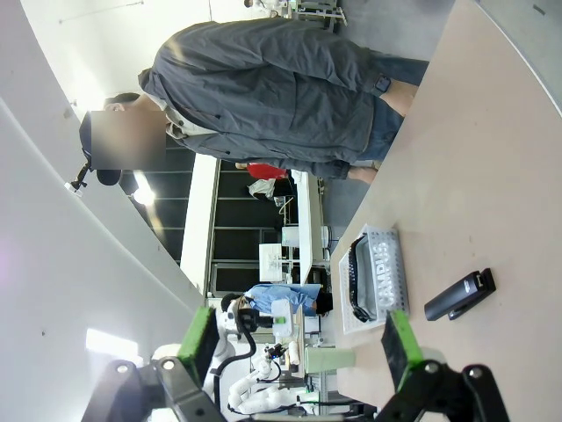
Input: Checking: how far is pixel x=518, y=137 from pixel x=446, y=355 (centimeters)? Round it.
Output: 35 centimeters.
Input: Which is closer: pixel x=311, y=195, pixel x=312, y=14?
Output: Pixel x=311, y=195.
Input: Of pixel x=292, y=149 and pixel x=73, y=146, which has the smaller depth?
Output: Pixel x=292, y=149.
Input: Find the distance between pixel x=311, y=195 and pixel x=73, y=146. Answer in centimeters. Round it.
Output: 188 centimeters.
